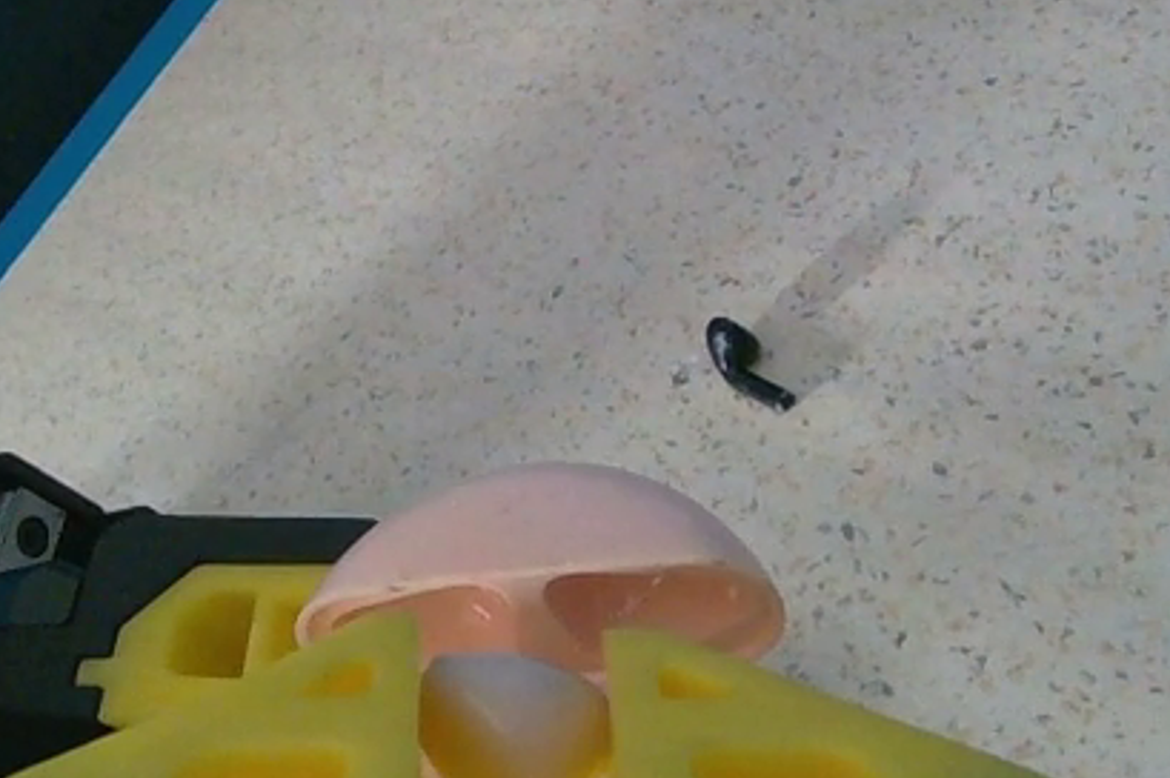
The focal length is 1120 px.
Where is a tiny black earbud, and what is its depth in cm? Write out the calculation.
Pixel: (736, 350)
Edge pixels: (711, 320), (778, 409)
Size in the image = √((778 - 711)² + (409 - 320)²) = 111 px
Actual size ≈ 3.1 cm
Depth = focal length × actual size / size in the image = 1120 × 3.1 / 111 = 31.3 cm
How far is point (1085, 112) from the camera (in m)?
0.303
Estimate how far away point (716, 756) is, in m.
0.069
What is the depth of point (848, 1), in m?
0.381
